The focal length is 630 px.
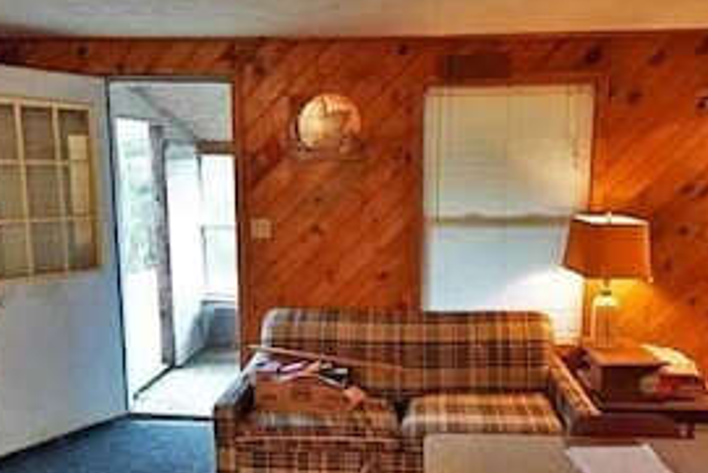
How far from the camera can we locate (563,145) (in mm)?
3458

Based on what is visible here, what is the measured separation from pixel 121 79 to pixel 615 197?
2.87m

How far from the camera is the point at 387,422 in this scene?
281cm

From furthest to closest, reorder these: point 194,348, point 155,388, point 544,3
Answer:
point 194,348 → point 155,388 → point 544,3

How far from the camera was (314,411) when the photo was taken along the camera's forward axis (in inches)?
113

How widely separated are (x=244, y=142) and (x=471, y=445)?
7.74 ft

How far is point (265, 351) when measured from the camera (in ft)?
10.5

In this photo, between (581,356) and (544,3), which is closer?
(544,3)

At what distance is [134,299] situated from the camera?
4534mm

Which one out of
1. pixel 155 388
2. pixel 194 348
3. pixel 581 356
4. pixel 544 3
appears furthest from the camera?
pixel 194 348

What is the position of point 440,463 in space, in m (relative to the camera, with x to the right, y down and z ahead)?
(0.24, 0.64, 1.74)

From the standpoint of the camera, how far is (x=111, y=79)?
3698 millimetres

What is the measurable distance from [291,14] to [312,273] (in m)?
1.44

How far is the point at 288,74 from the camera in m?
3.60

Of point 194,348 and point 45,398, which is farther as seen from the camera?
point 194,348

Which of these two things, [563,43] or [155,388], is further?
[155,388]

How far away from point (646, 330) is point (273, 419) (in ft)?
7.02

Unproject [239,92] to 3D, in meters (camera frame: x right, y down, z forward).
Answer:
(-0.64, -0.80, 3.64)

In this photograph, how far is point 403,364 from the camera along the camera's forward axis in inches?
124

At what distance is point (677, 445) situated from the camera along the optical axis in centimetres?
182

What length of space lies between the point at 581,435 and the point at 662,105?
2151 mm

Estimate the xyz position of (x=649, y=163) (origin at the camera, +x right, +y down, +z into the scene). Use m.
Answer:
(1.62, -0.39, 3.40)

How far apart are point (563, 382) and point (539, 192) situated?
112cm
